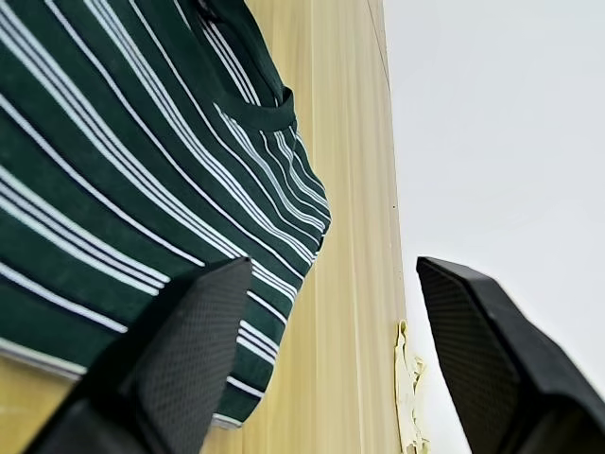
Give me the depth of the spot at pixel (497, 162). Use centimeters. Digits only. 63.8
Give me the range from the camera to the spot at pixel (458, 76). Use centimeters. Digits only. 68.9
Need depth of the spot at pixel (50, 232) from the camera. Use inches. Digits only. 4.5
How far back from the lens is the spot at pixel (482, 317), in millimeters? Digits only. 62
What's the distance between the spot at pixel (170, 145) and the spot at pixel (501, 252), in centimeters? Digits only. 67.8
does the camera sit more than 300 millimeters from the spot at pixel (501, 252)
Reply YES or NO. YES
